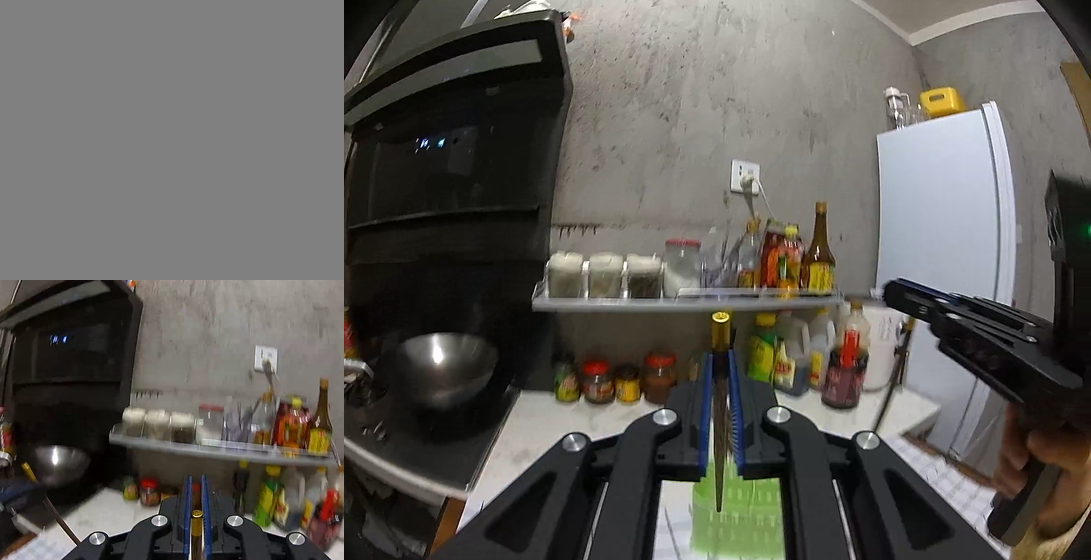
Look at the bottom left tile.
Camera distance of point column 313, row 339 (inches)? About 23.4 inches
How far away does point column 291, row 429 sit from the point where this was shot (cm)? About 55.4 centimeters
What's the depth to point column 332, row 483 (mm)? About 433 millimeters
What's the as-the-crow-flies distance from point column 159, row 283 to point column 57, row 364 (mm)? About 598 millimeters
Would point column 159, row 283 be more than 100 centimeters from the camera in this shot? Nope
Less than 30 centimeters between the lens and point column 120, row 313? Nope
